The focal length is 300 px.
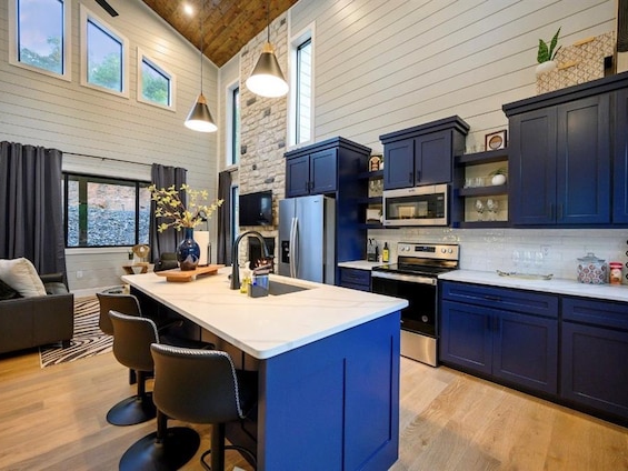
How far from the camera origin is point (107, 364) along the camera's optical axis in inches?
120

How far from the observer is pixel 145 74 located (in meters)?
6.60

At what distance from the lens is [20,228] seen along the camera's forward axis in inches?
200

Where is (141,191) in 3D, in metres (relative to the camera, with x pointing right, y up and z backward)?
(-3.62, 0.93, -6.55)

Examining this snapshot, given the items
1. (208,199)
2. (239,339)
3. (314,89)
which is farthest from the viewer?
(208,199)

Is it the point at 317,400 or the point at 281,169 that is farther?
the point at 281,169

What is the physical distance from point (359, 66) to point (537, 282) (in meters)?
3.73

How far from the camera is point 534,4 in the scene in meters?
2.90

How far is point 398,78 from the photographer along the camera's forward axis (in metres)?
4.00

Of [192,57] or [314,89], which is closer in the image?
[314,89]

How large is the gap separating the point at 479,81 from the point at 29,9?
7.27m

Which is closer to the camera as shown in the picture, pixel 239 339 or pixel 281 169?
pixel 239 339

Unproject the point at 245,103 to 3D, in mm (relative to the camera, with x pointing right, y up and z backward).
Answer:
(-1471, 2843, -6620)

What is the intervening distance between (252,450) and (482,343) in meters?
2.06

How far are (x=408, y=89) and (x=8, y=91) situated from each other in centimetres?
632

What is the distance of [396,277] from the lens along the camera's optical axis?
3195 mm

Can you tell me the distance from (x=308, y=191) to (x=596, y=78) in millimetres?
3156

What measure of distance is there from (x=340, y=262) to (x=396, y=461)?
2389mm

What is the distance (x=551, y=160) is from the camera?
2.48 m

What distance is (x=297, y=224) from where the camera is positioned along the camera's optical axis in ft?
14.1

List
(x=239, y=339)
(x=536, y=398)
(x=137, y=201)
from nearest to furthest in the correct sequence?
(x=239, y=339), (x=536, y=398), (x=137, y=201)

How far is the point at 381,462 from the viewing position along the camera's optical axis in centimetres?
162

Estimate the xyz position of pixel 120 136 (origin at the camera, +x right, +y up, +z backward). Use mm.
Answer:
(-3850, 1991, -6227)
